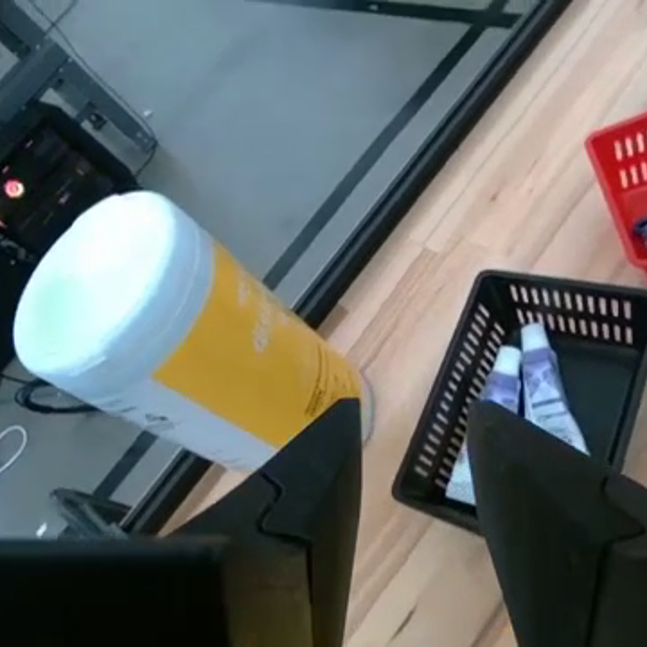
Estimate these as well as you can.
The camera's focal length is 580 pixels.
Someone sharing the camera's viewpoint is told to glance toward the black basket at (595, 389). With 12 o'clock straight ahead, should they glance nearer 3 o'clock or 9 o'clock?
3 o'clock

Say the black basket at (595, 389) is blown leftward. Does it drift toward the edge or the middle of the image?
The middle

